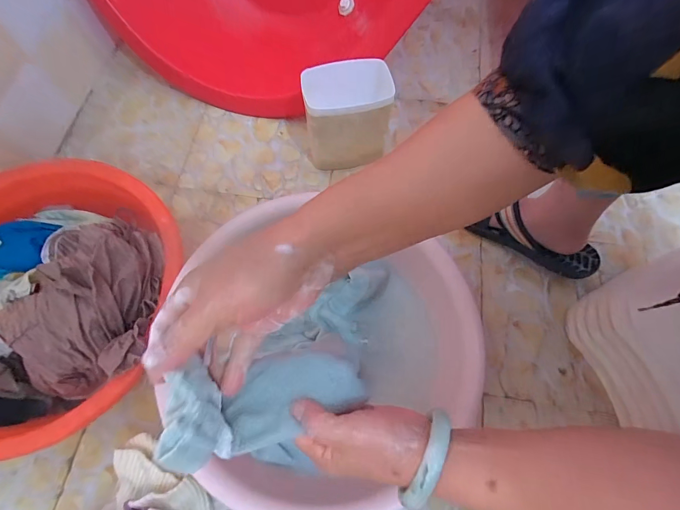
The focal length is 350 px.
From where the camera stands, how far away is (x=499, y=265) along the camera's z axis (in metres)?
0.625

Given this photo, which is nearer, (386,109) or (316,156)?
(386,109)

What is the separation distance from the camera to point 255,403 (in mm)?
287

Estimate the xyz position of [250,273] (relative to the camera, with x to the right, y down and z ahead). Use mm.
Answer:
(-53, 11, 207)

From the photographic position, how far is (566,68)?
199mm

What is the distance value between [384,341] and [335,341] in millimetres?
69

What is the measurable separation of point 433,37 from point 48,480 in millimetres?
1096

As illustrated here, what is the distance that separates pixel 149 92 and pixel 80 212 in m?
0.370

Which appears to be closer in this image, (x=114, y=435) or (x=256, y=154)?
(x=114, y=435)

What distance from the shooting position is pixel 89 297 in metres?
0.422

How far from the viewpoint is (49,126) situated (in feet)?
2.181

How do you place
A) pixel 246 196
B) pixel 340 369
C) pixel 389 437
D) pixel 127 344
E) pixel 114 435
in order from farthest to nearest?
pixel 246 196 → pixel 114 435 → pixel 127 344 → pixel 340 369 → pixel 389 437

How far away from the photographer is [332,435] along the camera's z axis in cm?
26.1

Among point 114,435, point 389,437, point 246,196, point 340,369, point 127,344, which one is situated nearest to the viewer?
point 389,437

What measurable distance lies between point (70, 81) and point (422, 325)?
2.682 feet

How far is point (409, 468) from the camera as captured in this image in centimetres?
25.7

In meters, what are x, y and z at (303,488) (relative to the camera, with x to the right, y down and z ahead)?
(-0.040, 0.257, 0.382)

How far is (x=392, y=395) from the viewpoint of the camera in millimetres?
460

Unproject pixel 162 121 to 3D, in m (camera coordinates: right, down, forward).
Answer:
(-0.374, -0.280, 0.730)

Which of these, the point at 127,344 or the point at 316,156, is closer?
the point at 127,344

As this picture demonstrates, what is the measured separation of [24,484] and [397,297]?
1.932 ft

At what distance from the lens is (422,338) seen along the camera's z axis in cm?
48.8

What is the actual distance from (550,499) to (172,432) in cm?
24.6
